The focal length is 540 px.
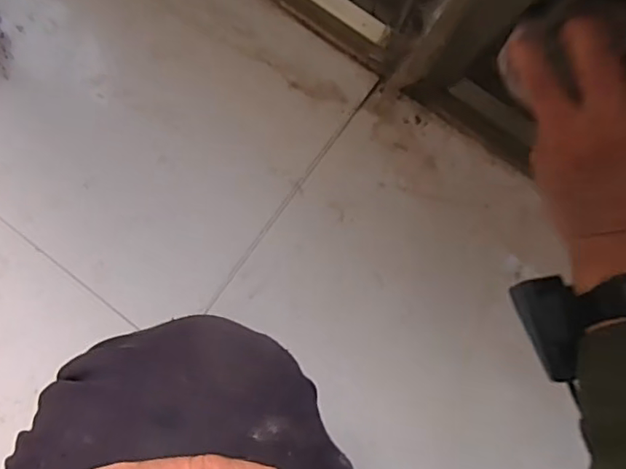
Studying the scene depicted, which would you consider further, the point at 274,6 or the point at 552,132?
the point at 274,6

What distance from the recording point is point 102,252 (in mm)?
622

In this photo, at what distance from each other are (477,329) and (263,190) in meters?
0.282

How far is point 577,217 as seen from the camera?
37.1 centimetres

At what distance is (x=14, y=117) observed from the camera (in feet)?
2.058

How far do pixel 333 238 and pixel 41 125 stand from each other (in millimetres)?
388

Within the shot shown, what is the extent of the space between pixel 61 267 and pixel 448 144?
18.57 inches

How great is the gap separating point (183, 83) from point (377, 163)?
0.812 feet

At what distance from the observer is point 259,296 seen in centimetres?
61.0

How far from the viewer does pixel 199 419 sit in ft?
0.645

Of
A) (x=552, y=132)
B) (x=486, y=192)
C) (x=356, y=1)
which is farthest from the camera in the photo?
(x=486, y=192)

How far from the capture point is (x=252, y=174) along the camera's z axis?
619mm

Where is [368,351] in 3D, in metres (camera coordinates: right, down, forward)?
(0.059, 0.130, 0.630)

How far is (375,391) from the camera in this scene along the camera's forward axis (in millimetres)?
632

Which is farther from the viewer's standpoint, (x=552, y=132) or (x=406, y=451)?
(x=406, y=451)

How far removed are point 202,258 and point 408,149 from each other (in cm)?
26.5

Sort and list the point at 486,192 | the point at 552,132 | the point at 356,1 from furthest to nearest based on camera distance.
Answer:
the point at 486,192 → the point at 356,1 → the point at 552,132

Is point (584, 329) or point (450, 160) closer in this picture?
point (584, 329)

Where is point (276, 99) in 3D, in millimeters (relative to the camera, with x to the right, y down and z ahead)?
(-44, -158, 615)

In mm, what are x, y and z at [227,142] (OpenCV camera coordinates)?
(-102, -109, 621)

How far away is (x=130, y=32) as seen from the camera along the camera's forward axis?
0.621m

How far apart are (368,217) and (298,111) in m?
0.146

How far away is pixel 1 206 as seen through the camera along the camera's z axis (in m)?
0.619
